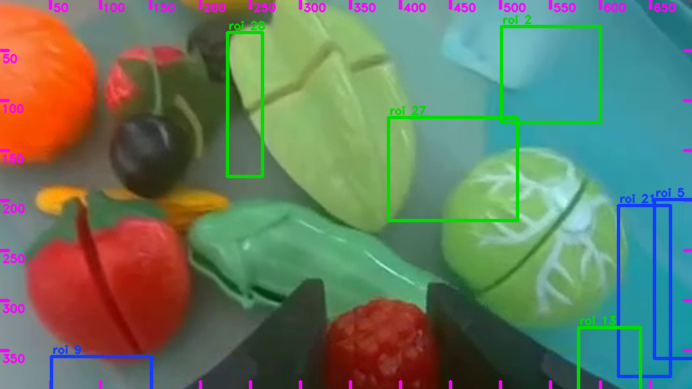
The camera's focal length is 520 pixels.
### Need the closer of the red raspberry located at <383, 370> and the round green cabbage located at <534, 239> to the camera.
the red raspberry

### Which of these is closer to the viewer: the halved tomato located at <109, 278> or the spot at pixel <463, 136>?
the halved tomato located at <109, 278>

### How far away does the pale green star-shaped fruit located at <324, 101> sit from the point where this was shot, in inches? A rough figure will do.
6 inches

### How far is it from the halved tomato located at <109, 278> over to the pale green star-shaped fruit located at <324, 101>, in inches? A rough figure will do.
3 inches

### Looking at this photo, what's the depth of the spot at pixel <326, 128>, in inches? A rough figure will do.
6 inches

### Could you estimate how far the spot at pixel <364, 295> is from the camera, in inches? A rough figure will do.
6 inches

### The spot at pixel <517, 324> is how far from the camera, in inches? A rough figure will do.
6 inches

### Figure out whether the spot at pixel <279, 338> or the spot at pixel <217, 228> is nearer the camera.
the spot at pixel <279, 338>

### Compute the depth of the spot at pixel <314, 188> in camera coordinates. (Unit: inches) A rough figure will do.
6 inches

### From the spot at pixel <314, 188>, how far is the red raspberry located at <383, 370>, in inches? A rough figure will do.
3 inches

